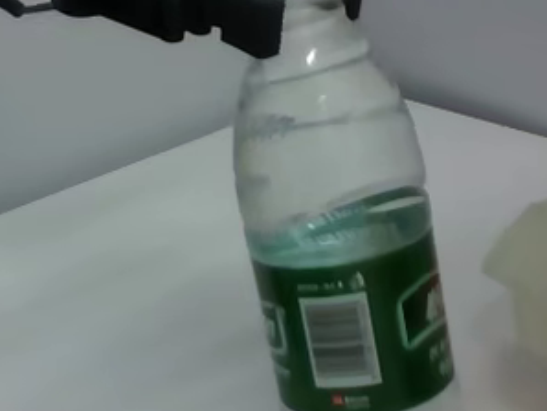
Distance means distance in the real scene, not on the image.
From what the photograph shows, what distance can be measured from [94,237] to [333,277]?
0.438 m

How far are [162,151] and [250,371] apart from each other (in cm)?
41.0

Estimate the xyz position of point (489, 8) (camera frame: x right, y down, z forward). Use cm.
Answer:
(14.4, -13.3, 77.0)

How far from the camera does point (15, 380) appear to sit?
601 mm

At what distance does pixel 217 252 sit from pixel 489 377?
238 millimetres

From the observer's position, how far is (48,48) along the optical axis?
2.848 feet

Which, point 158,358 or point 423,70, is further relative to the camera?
point 423,70

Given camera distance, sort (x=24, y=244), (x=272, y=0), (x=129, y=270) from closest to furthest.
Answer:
(x=272, y=0)
(x=129, y=270)
(x=24, y=244)

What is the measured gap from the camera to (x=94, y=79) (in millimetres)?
892

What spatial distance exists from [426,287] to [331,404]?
0.168ft

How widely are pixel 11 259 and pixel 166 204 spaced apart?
0.118 metres

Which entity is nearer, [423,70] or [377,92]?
[377,92]

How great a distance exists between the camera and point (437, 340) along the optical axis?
0.380 meters

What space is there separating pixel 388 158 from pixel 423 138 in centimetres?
45.7

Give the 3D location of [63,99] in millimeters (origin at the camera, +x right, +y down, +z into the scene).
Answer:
(-169, -86, 886)

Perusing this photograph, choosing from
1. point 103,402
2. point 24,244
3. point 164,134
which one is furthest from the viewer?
point 164,134

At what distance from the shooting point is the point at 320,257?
35.9cm

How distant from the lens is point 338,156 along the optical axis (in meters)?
0.354

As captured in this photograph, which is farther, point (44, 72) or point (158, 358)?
point (44, 72)

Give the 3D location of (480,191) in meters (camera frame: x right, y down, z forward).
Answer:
(0.126, -0.008, 0.700)

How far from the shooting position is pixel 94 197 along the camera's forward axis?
2.794ft

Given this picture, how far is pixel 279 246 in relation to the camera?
0.364 metres

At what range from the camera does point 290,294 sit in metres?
0.368
